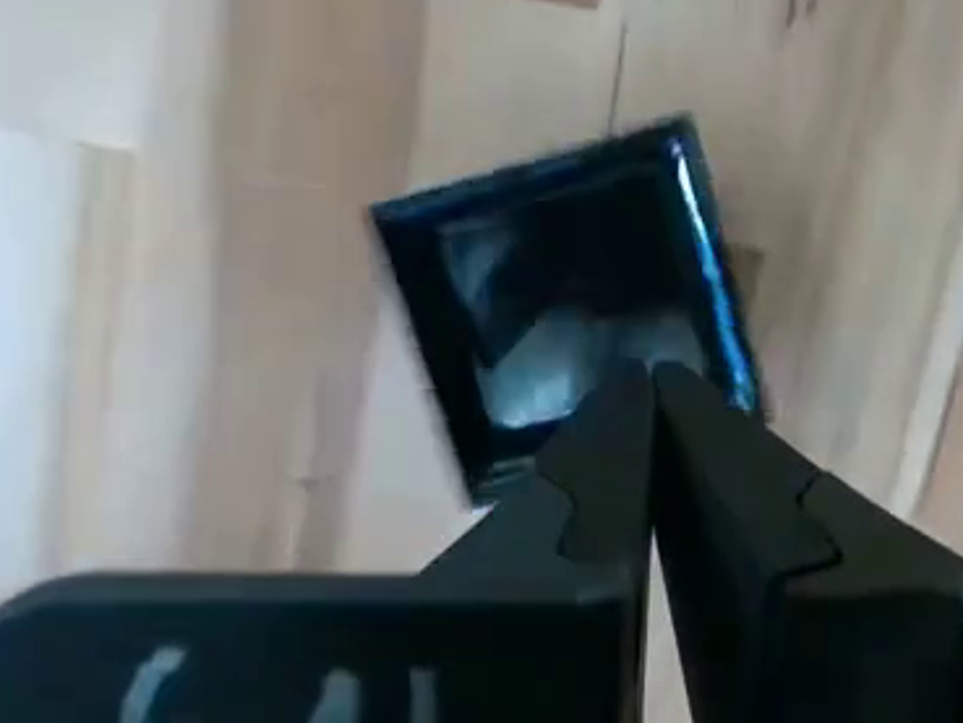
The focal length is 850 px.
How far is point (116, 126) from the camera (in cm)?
17.4
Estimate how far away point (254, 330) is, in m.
0.179
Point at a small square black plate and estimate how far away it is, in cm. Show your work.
Position in the image: (557, 254)
Edge pixels: (423, 356), (725, 258)
Apparent span = sqrt((725 - 423)^2 + (356 - 258)^2) = 318 px
Actual span ≈ 6.3 cm
Distance from the camera = focal length * actual span / apparent span = 850 * 6.3 / 318 = 16.8 cm
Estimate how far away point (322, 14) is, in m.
0.170
